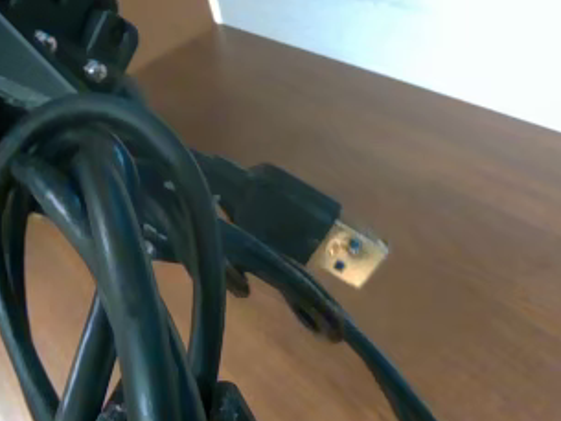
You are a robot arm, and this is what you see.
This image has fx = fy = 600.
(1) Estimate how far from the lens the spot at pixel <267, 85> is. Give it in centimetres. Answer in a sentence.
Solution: The spot at pixel <267, 85> is at a depth of 95.9 centimetres.
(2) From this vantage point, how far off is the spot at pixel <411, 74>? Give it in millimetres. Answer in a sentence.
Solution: The spot at pixel <411, 74> sits 873 millimetres from the camera.
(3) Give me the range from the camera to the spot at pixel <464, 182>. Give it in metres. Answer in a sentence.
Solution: In camera coordinates, the spot at pixel <464, 182> has a depth of 0.710 metres.
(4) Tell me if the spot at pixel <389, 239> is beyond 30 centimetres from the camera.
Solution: Yes
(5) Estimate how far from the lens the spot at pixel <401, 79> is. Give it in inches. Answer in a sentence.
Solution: The z-distance from the camera to the spot at pixel <401, 79> is 35.0 inches.
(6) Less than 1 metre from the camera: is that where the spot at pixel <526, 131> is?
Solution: Yes
